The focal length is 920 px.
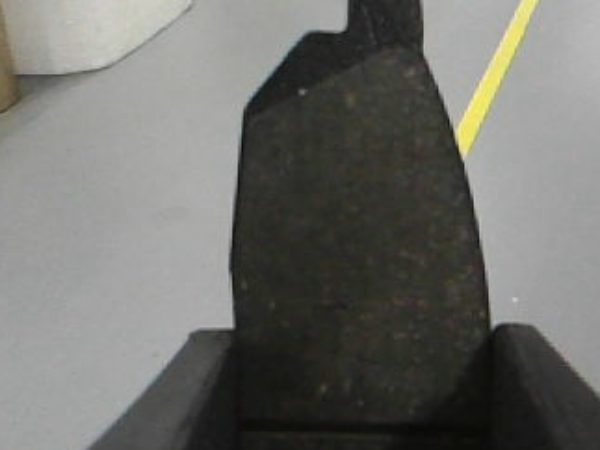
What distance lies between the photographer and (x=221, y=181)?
225.1 centimetres

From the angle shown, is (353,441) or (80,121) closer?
(353,441)

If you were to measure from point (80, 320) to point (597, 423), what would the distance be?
183.9 cm

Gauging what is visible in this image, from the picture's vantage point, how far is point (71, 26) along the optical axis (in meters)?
2.83

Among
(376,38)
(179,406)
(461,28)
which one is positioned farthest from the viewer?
(461,28)

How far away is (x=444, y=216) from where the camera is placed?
0.12 metres

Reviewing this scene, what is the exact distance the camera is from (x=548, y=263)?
1854 mm

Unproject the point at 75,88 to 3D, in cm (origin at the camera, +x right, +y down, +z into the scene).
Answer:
(-68.1, -41.7, 282.7)

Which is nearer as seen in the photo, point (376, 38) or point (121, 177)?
point (376, 38)

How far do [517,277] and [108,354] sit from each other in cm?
80.3

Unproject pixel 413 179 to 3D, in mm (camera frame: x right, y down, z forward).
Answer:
(15, -6, 120)

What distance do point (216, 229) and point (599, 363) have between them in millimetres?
882

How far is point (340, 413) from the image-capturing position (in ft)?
0.39

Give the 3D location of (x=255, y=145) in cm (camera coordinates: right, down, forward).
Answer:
(-0.6, -1.1, 12.8)

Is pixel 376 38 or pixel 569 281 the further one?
pixel 569 281

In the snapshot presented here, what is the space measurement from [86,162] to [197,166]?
0.31 m

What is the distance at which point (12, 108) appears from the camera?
9.058 feet

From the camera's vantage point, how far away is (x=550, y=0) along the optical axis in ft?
9.91

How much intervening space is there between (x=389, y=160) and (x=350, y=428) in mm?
35

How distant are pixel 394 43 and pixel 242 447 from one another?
57mm

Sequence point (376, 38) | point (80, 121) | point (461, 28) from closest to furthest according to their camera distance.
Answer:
point (376, 38) → point (80, 121) → point (461, 28)

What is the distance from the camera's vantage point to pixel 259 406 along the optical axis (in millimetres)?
120

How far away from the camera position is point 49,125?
103.75 inches
